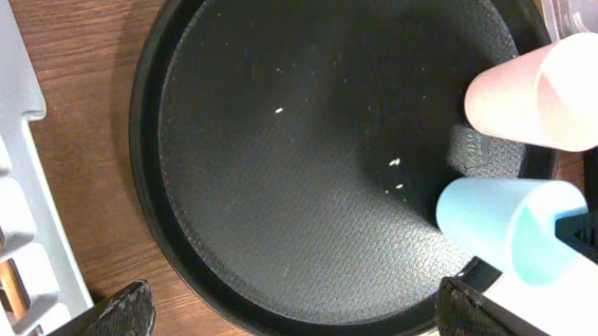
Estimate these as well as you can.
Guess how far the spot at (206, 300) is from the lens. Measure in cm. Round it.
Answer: 26 cm.
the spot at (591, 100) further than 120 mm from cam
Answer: yes
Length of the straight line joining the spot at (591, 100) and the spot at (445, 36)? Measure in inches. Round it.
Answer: It comes to 5 in.
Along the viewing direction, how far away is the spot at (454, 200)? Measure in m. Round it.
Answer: Somewhere near 0.28 m.
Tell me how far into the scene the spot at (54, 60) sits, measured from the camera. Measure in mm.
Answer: Roughly 243 mm from the viewpoint.
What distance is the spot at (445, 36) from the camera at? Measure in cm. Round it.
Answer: The spot at (445, 36) sits about 30 cm away.
